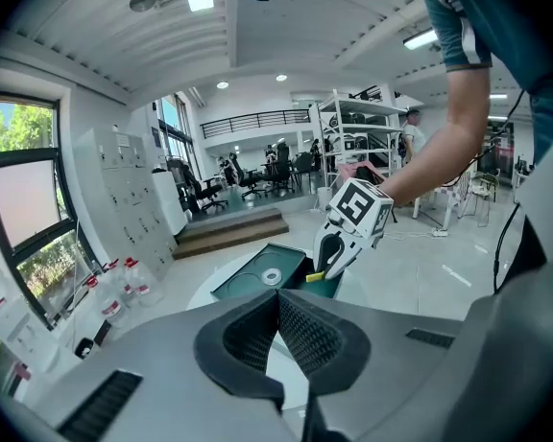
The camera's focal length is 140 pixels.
1. Relative to the spot at (379, 294), how far back does the spot at (165, 129) sit?
It's 2.50 metres deeper.
2. Camera-to-spot at (269, 227) range?
Depth: 2.40 metres.
3. Not the pixel distance, the real one: how far is the spot at (165, 129) from the spot at (344, 177)?
approx 5.39 metres
4. Please report the distance between the lens and the spot at (338, 145).
2.38 metres from the camera.
5. So how far away from us is the spot at (286, 103) in this picture?
I'd estimate 7.01 metres.
6. Is the camera more than 10 metres away from the spot at (250, 149)? (Y/N)
N.
7. Checking: how far is the spot at (344, 177) from my camera right now?
2.20 metres, roughly.
